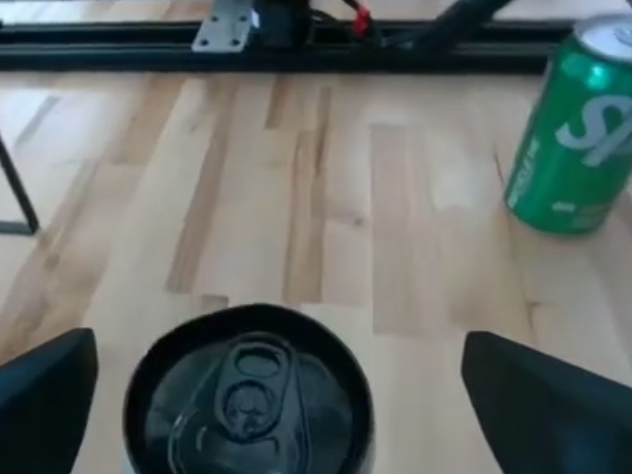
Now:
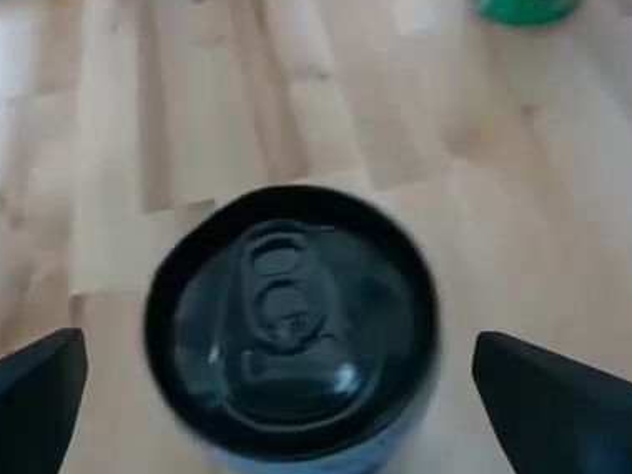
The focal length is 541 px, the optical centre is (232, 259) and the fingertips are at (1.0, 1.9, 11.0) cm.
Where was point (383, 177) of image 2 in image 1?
[383, 323]
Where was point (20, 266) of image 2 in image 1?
[40, 304]
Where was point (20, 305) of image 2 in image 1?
[25, 339]
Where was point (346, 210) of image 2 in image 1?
[327, 346]
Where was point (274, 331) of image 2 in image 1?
[232, 419]
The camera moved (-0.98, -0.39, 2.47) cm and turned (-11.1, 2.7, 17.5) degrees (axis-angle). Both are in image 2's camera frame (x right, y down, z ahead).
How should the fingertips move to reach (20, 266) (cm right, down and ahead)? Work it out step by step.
Match in image 1: (40, 304)
Lens distortion: small
With the camera's turn undone = (40, 304) rotated by (11.1, -2.7, -17.5) degrees = (20, 261)
Disparity in y = 261 - 266 = -5 px, too small to triangulate
Depth ≈ 31.6 cm
Right of the camera = (x - centre x) * depth / focal length = (20 - 232) * 31.6 / 541 = -12.4 cm
Down from the camera = (y - centre y) * depth / focal length = (266 - 259) * 31.6 / 541 = 0.4 cm
From the fingertips = (right, down, depth) - fingertips = (-12.4, 0.4, 31.6) - (1.0, 1.9, 11.0) = (-13.4, -1.5, 20.6) cm
Between the fingers? no
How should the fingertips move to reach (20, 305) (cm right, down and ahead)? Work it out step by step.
Match in image 1: (25, 339)
Lens distortion: small, but the parallax is too slight for a reliable depth
Depth ≈ 30.2 cm
Right of the camera = (x - centre x) * depth / focal length = (20 - 232) * 30.2 / 541 = -11.8 cm
Down from the camera = (y - centre y) * depth / focal length = (305 - 259) * 30.2 / 541 = 2.6 cm
From the fingertips = (right, down, depth) - fingertips = (-11.8, 2.6, 30.2) - (1.0, 1.9, 11.0) = (-12.8, 0.7, 19.2) cm
Between the fingers? no
